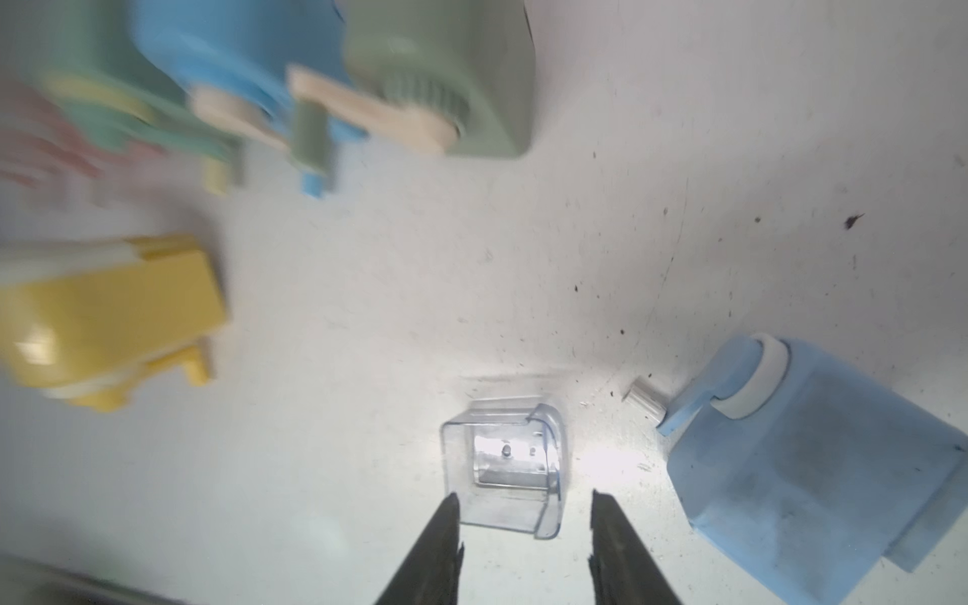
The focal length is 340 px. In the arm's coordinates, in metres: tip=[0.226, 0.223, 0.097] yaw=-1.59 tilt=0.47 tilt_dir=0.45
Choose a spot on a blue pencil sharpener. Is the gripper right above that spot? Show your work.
Blue pencil sharpener: at (806, 470)
Where the gripper would land: (546, 403)
Gap right in the image ≈ 0.093 m
Gap up in the image ≈ 0.001 m
Image right, in the arm's axes = (cos(yaw), sin(yaw)) = (cos(-1.59), sin(-1.59)) = (-0.019, -1.000)
Image up, in the arm's axes = (-sin(yaw), cos(yaw)) = (1.000, -0.019)
Move = gap right * image right + gap up * image up = 0.093 * (-0.019, -1.000) + 0.001 * (1.000, -0.019) = (-0.001, -0.093) m
New position = tip + move = (0.226, 0.223) + (-0.001, -0.093) = (0.225, 0.130) m
Distance to move = sqrt((-0.001)^2 + (-0.093)^2) = 0.093 m
Lined up (within 0.02 m)? 0.093 >= 0.02, so no
